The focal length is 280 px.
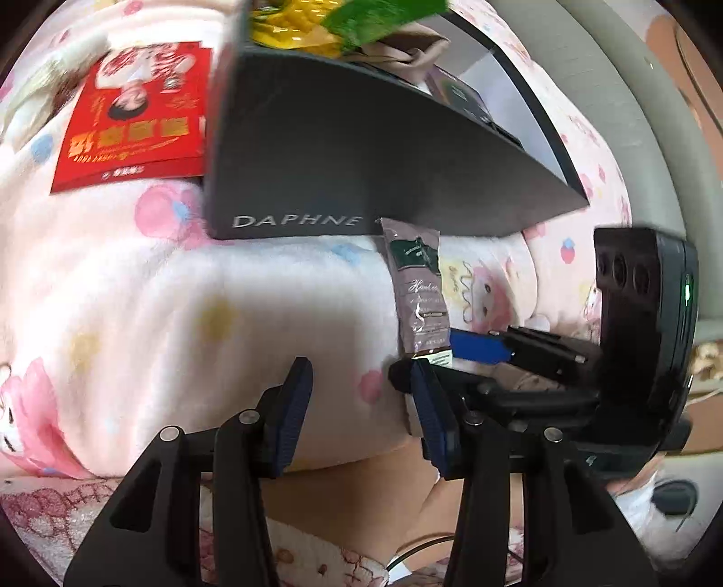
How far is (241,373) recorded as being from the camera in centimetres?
12.2

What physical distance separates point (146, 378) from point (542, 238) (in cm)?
41.5

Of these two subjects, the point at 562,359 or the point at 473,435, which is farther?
the point at 562,359

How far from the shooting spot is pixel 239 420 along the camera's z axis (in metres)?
0.076

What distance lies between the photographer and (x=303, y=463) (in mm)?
137

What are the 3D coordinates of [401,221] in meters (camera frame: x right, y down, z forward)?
(0.029, -0.052, 0.191)

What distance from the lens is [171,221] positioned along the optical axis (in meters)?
0.111

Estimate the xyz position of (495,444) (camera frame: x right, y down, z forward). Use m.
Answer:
(0.038, 0.042, 0.063)

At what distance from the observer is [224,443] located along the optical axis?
0.065 m

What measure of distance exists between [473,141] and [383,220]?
8.1 centimetres

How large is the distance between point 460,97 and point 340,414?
0.334m

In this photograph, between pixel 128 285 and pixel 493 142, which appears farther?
pixel 493 142

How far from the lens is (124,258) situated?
9.5cm

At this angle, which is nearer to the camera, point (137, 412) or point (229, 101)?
point (229, 101)

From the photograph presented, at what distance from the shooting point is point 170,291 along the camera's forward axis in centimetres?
10.7

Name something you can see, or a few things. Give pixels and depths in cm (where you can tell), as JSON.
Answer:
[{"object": "green packet", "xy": [379, 20]}, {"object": "box", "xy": [361, 149]}, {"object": "tube", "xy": [417, 294], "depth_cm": 17.8}, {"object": "yellow wrapper", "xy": [289, 27]}, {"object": "dark carton", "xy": [460, 97], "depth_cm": 24.4}, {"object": "red printed packet", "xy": [135, 118]}]

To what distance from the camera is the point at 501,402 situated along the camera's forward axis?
0.103 meters

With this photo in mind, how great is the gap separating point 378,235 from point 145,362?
6.42 inches
